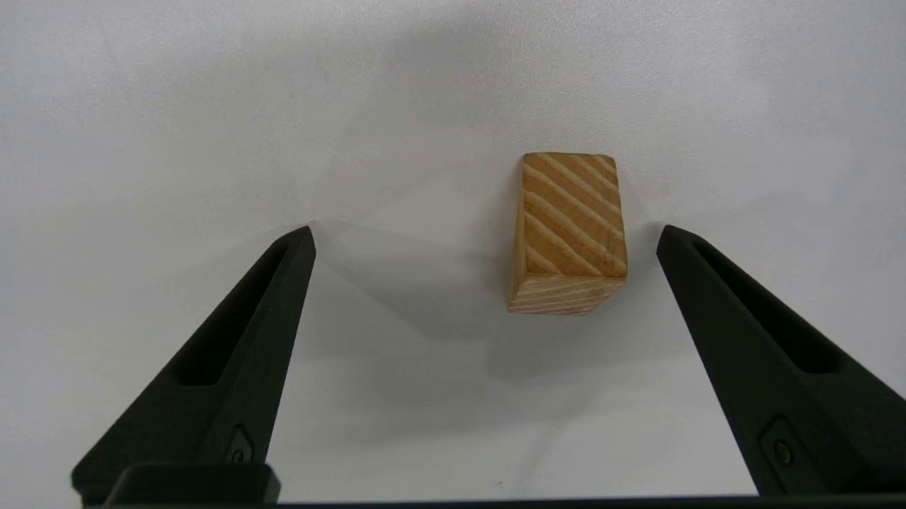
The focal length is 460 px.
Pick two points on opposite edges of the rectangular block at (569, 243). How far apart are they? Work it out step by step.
True span ≈ 4.5 cm
Edges: (566, 313), (574, 154)
Apparent span = sqrt((574 - 566)^2 + (313 - 154)^2) = 159 px
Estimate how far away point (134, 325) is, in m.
0.14
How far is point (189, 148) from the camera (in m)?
0.12
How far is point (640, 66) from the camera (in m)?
0.11
